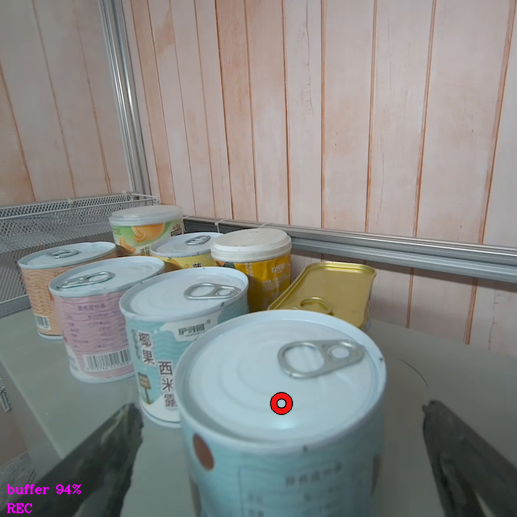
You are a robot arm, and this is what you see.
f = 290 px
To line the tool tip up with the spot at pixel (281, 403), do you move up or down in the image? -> Up.
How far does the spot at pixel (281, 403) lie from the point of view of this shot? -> 8.7 cm.
